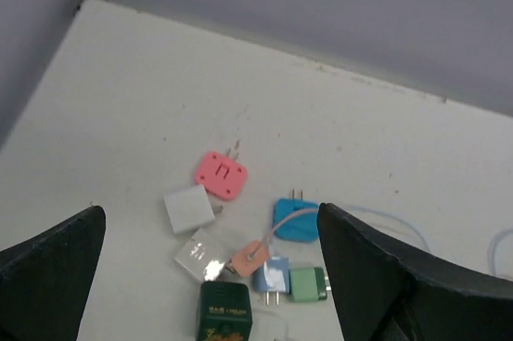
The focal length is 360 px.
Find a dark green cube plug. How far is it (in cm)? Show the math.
Position in the image: (224, 321)
Opposite edges: (196, 316), (251, 320)
Size in pixels = √((251 − 196)² + (320 − 316)²) = 55 px
True size ≈ 5.7 cm
Depth = focal length × true size ÷ size in pixels = 360 × 5.7 ÷ 55 = 37.3 cm
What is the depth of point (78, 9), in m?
0.606
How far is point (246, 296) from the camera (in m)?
0.402
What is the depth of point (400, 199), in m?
0.548
